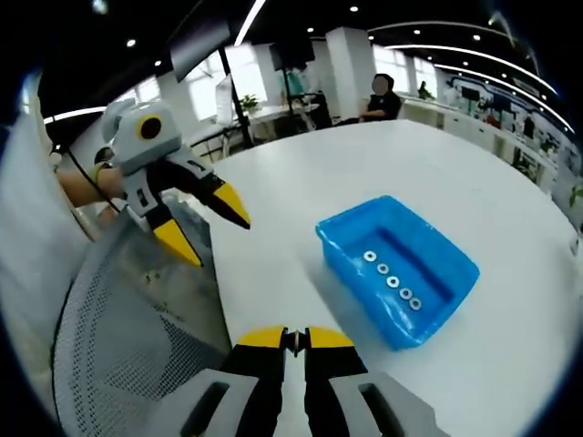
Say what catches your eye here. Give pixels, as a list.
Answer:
- grey mesh chair [128,338]

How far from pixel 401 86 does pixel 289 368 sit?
19.203 ft

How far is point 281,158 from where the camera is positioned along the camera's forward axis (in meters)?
0.55

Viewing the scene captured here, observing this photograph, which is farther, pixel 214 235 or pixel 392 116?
pixel 392 116

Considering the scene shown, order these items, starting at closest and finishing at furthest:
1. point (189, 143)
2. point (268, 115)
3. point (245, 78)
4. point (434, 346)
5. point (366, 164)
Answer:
point (434, 346) → point (366, 164) → point (189, 143) → point (268, 115) → point (245, 78)

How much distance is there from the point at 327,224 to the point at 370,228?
0.255 feet

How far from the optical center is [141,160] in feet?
0.45

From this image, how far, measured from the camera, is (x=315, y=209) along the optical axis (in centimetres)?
33.2

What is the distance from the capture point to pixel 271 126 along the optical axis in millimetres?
2415

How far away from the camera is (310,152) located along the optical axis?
0.56m

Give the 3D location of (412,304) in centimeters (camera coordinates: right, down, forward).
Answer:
(12.9, 7.7, 17.3)

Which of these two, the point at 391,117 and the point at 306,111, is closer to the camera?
the point at 391,117

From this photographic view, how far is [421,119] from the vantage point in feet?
7.74

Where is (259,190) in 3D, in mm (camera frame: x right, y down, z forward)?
(-79, -98, 423)

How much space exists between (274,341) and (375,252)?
0.20 metres

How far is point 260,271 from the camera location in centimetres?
25.2

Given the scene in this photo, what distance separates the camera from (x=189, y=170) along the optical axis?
170mm

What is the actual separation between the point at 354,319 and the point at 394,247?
4.55 inches
